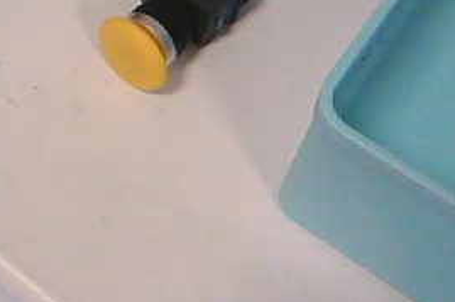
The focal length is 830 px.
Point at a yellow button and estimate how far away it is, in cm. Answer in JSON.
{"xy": [136, 53], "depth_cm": 37.0}
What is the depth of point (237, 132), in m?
0.389
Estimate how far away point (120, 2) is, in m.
0.408
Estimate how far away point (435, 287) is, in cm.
34.0
